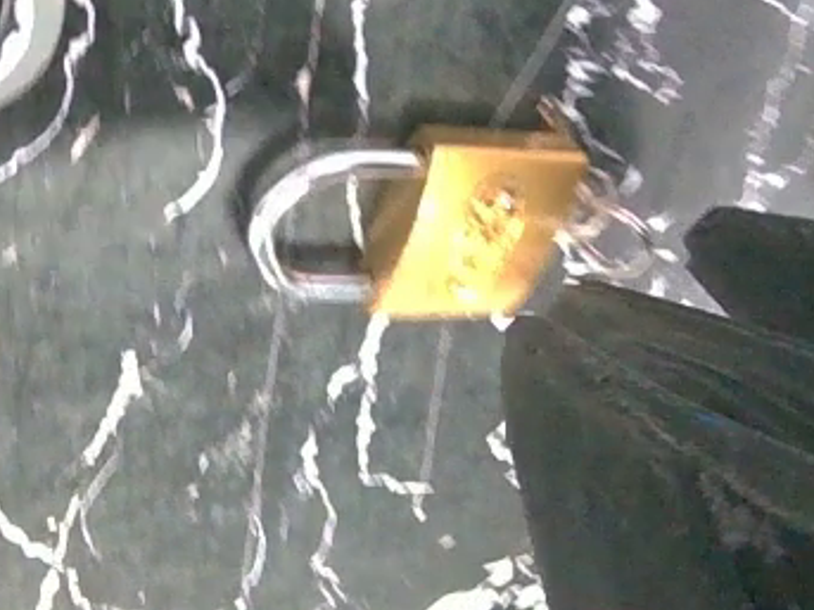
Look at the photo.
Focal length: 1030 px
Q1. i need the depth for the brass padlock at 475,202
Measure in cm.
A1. 17.3 centimeters.

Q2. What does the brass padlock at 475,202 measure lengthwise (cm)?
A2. Estimated 5.6 centimeters.

